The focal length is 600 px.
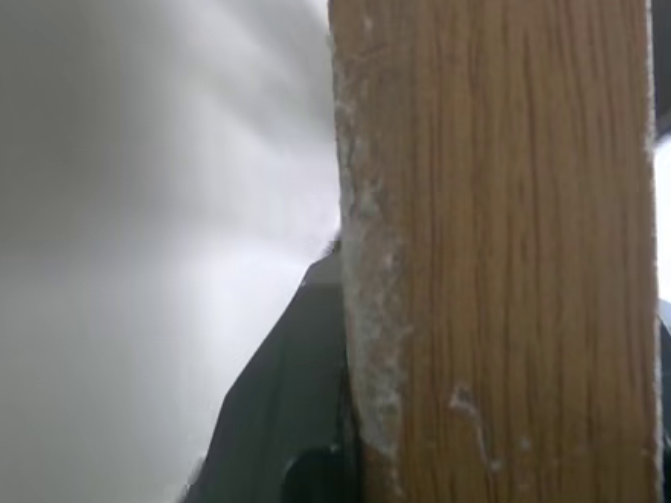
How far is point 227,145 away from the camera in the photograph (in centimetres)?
18.5

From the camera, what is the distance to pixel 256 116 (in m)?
0.199

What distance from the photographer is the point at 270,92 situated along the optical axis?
0.206 metres

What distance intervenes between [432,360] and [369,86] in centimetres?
2.8

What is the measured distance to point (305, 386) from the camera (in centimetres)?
6.7

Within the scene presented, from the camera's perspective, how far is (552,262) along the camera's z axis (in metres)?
0.057

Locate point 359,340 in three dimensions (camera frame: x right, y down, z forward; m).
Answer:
(0.002, 0.009, 0.061)

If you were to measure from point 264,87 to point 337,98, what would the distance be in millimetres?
149

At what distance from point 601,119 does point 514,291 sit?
0.061 feet

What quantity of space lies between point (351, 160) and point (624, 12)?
3.0cm

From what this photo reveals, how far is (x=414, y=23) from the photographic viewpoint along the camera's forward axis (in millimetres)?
57

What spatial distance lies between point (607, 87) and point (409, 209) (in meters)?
0.022

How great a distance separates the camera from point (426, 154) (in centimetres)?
5.8

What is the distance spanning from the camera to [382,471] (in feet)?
0.196

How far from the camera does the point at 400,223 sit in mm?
58

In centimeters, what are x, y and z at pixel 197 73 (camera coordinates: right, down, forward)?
(-3.8, -4.9, 16.7)

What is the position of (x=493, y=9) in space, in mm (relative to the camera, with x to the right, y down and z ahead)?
(15, -23, 56)
